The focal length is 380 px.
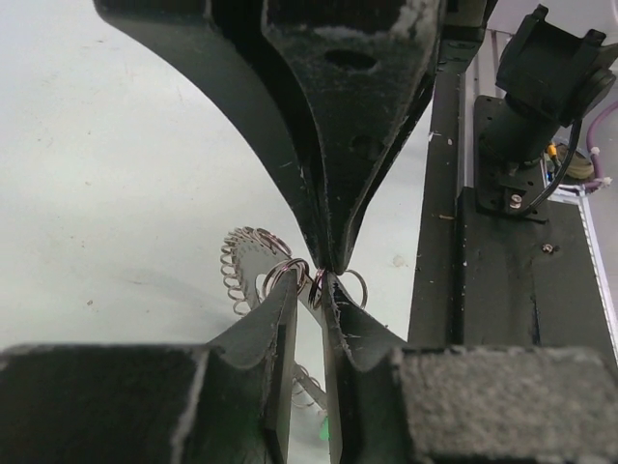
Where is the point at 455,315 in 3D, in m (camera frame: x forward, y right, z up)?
(0.317, 0.120, -0.068)

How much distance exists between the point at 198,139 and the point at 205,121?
3.3 centimetres

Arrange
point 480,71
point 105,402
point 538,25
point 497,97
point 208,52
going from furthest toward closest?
point 480,71
point 497,97
point 538,25
point 208,52
point 105,402

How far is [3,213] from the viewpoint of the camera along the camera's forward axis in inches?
13.44

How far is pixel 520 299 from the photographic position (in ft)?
1.051

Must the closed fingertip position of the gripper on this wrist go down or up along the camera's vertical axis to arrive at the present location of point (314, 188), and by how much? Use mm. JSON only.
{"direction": "up", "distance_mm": 31}

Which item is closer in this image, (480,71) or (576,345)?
(576,345)

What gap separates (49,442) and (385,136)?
7.2 cm

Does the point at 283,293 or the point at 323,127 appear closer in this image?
the point at 323,127

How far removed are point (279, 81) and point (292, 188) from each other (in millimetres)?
41

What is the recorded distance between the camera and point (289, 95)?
0.080 m

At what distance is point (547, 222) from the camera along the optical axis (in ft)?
1.220

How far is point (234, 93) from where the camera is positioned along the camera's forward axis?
7.8 cm

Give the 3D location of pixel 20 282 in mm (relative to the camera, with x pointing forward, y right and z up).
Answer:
(302, -236, -39)

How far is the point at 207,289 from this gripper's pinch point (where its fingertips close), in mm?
184

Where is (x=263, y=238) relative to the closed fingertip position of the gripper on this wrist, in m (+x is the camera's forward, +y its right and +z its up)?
(0.059, -0.025, 0.016)

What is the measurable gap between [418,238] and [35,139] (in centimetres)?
41.6

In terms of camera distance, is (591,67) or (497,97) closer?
(591,67)

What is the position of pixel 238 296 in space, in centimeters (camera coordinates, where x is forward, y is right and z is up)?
(30.9, -6.0, -5.0)

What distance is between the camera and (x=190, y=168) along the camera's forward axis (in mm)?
390

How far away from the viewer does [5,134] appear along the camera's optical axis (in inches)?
15.80

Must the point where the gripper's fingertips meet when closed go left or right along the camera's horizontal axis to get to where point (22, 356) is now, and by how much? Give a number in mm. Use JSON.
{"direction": "left", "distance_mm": 25}

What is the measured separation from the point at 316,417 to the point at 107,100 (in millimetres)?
424

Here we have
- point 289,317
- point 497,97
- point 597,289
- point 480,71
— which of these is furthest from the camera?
point 480,71

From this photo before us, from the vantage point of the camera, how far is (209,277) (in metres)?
0.317

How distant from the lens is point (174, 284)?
0.311 meters

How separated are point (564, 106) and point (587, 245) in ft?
0.443
